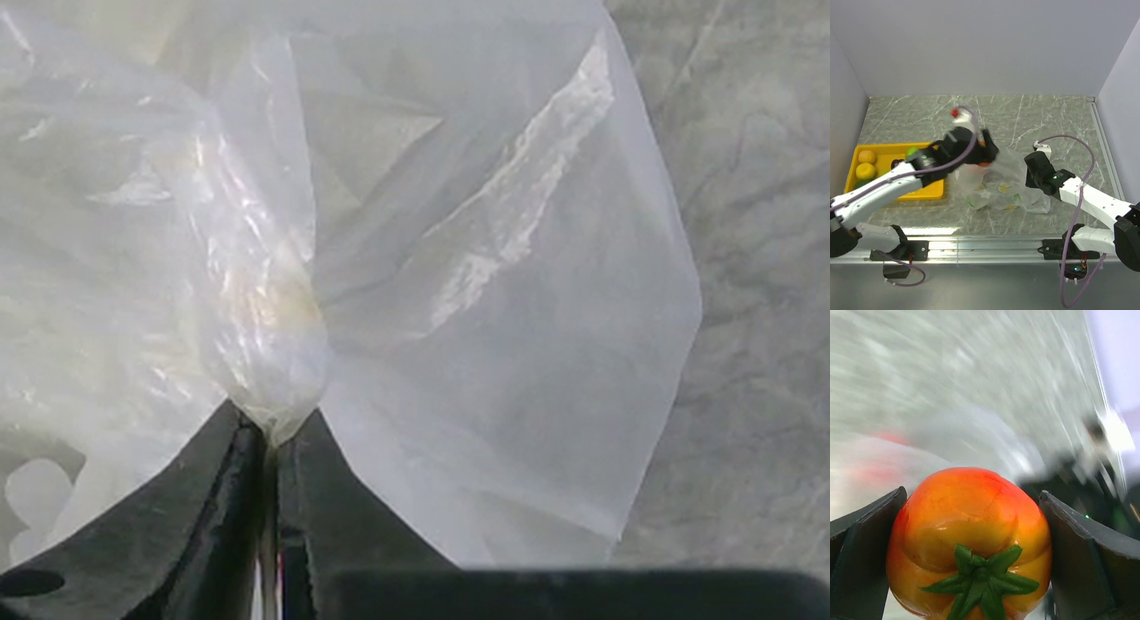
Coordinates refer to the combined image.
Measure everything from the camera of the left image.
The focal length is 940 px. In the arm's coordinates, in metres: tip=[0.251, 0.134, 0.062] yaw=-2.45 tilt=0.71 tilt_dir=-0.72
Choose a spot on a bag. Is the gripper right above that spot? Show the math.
Bag: at (0, 140)
Going straight down, the gripper lands at: (314, 344)
Offset right in the picture ≈ -0.068 m
Offset up in the picture ≈ 0.043 m
Picture right, in the arm's axes = (cos(yaw), sin(yaw)) = (cos(-2.45), sin(-2.45)) = (-0.770, -0.638)
Picture up, in the arm's axes = (-sin(yaw), cos(yaw)) = (0.638, -0.770)
Move = offset right * picture right + offset up * picture up = -0.068 * (-0.770, -0.638) + 0.043 * (0.638, -0.770) = (0.080, 0.010) m
Goal = tip + move = (0.251, 0.134) + (0.080, 0.010) = (0.331, 0.144) m
Length of the move = sqrt(0.080^2 + 0.010^2) = 0.081 m
Lined up (within 0.02 m)? 0.081 >= 0.02, so no
